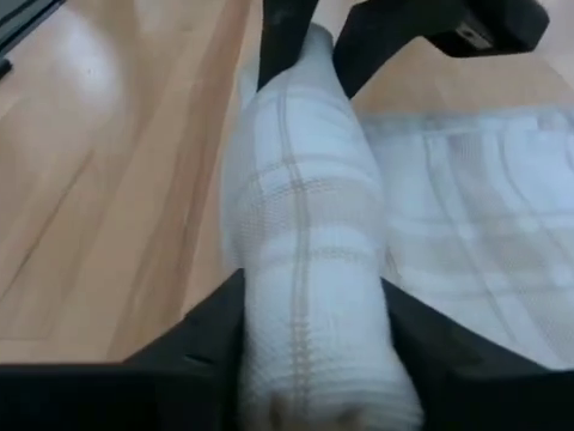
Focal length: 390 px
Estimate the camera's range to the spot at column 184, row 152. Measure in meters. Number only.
0.213

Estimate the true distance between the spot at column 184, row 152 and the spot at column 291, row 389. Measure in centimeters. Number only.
16.8

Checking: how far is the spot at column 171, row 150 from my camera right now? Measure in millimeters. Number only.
214

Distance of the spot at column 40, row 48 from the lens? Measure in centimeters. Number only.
29.7

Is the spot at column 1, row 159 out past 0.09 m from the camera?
Yes

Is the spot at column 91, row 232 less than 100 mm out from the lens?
No

